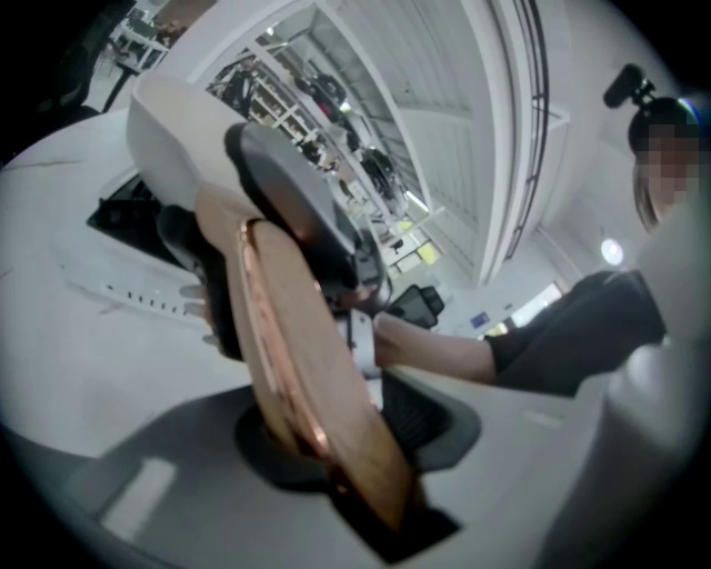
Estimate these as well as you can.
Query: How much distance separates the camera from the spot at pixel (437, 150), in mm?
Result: Looks like 2155 millimeters.
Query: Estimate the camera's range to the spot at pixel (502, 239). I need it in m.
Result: The camera is 2.151 meters from the spot at pixel (502, 239).
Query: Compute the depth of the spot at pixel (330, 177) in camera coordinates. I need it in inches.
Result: I'd estimate 51.0 inches.
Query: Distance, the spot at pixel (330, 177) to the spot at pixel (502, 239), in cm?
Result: Approximately 272.6 centimeters.
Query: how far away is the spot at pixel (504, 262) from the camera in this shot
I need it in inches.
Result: 142.0 inches from the camera.
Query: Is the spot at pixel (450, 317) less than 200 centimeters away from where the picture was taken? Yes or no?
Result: No
